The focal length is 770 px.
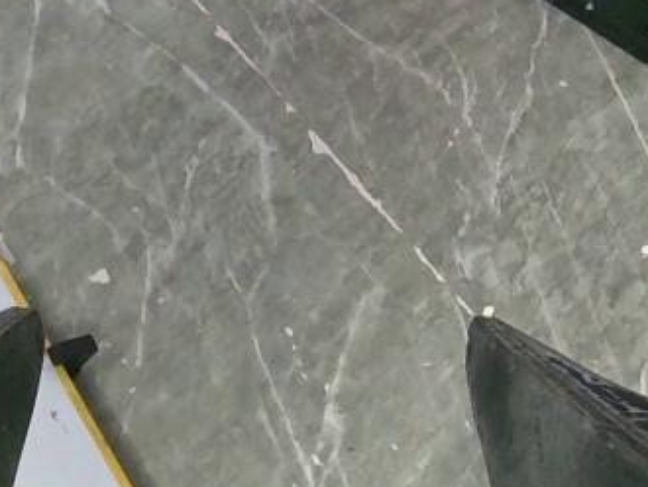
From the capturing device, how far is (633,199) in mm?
527

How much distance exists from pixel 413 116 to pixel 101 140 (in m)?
0.227

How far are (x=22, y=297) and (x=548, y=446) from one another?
1.457 ft

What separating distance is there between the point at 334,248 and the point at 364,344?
0.068 metres

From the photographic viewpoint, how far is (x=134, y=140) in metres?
0.552

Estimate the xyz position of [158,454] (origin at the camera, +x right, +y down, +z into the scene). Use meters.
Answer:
(-0.105, 0.133, 0.478)

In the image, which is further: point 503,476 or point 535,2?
point 535,2

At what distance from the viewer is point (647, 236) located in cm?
51.8

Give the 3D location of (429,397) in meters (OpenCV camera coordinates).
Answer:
(0.065, 0.096, 0.487)

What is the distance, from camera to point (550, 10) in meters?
0.577

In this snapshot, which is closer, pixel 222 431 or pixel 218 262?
pixel 222 431

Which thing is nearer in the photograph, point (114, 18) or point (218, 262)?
point (218, 262)

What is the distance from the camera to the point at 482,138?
21.45 inches

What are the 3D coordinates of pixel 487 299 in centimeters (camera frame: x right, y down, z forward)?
(10.5, 3.6, 50.7)

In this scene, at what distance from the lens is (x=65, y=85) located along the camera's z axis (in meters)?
0.569

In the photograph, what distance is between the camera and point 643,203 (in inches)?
20.71

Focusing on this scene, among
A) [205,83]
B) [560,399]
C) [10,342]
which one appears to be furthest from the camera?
[205,83]

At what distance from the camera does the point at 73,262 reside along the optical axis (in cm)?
52.2

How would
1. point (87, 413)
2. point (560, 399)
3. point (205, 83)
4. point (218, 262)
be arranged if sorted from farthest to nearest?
1. point (205, 83)
2. point (218, 262)
3. point (87, 413)
4. point (560, 399)

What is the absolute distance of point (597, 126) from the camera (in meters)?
0.545

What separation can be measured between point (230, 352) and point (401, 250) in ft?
0.432

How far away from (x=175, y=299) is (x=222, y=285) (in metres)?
0.033

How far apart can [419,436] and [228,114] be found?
0.259m
